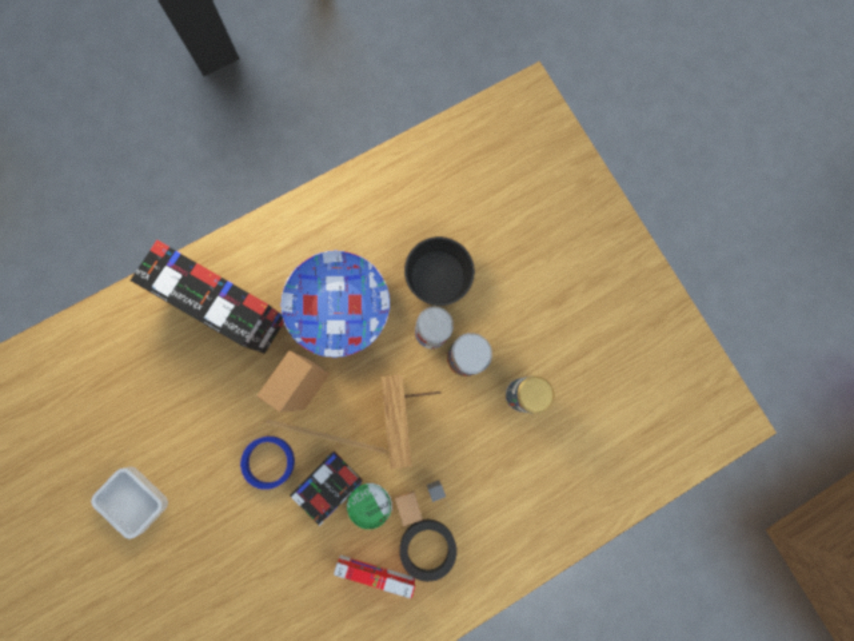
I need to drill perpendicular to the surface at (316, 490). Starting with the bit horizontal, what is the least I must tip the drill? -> 90 deg
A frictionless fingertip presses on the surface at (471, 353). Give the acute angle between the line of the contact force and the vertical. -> 0 deg
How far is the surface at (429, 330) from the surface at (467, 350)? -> 79 mm
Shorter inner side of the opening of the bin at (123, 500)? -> 75 mm
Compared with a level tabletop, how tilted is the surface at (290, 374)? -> 0 deg
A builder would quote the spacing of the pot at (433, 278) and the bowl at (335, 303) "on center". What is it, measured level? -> 207 mm
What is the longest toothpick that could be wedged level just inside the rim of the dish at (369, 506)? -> 82 mm
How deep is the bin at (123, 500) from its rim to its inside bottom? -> 23 mm
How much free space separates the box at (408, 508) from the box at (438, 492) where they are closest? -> 26 mm
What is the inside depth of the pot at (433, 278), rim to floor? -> 55 mm
